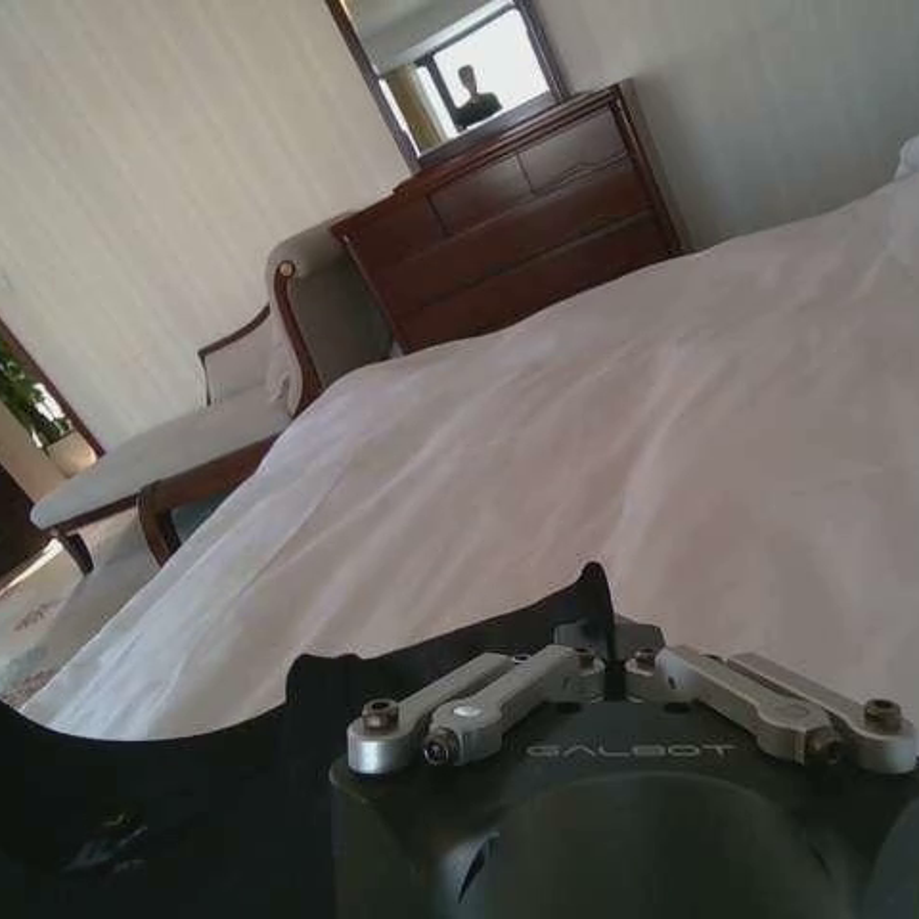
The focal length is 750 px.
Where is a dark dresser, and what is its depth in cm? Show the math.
Pixel: (548, 211)
Endpoints: (368, 284), (650, 165)
Size in the image = √((650 − 368)² + (284 − 165)²) = 306 px
Real size ≈ 112.8 cm
Distance = focal length × real size / size in the image = 750 × 112.8 / 306 = 276.5 cm
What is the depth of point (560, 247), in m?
2.658
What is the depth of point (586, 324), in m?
1.017
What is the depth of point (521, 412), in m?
0.803
